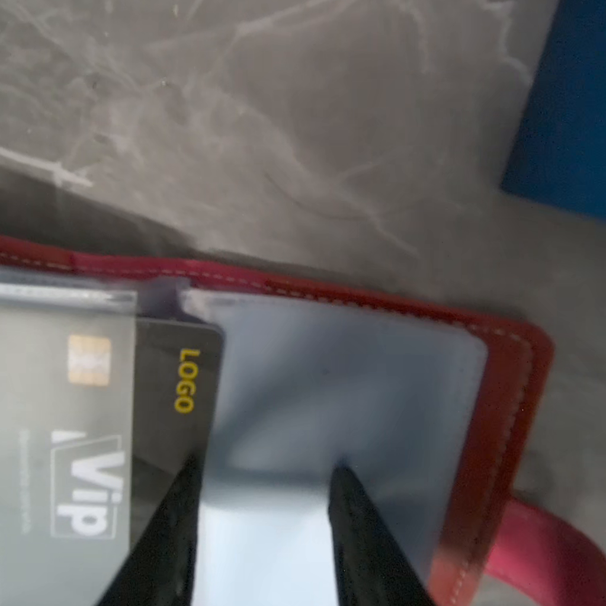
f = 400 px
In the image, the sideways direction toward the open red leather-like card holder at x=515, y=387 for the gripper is right.
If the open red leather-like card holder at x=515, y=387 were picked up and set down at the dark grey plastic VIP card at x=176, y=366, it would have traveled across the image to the left.
